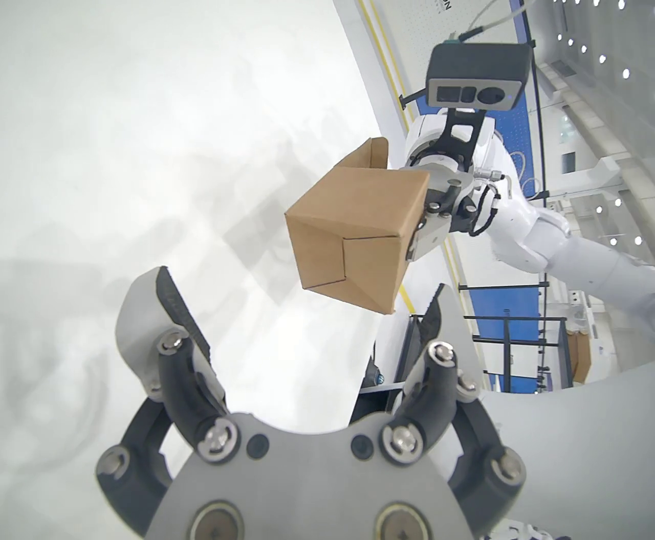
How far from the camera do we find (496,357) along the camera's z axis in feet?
11.071

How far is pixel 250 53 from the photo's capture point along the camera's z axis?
0.278m

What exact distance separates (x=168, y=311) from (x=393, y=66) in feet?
10.533

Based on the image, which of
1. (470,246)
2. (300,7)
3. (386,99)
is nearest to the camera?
(300,7)

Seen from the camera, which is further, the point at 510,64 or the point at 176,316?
the point at 510,64

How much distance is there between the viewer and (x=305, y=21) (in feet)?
1.205

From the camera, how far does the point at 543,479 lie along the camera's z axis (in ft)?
1.043

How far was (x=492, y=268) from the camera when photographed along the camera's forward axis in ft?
10.626

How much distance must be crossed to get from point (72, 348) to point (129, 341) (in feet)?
0.404

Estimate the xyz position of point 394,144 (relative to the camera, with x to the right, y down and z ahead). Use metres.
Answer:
(0.789, -1.263, 2.342)

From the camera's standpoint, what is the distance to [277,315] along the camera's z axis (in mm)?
292

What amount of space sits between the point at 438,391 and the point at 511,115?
9.988ft

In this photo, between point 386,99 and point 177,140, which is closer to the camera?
point 177,140

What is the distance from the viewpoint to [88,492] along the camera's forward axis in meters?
0.141

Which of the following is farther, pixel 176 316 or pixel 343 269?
pixel 343 269

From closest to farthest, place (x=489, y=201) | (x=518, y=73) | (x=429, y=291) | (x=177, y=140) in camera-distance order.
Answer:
(x=518, y=73) → (x=177, y=140) → (x=489, y=201) → (x=429, y=291)

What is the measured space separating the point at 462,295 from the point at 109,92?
408.7 centimetres

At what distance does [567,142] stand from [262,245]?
5390 mm

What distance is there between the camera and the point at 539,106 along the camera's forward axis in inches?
80.23

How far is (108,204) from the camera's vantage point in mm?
168

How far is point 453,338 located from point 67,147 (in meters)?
0.248

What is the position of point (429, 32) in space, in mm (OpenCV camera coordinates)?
(1055, -2192, 2052)

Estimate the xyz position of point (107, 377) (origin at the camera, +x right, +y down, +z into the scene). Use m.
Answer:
(-0.141, 0.071, 0.160)
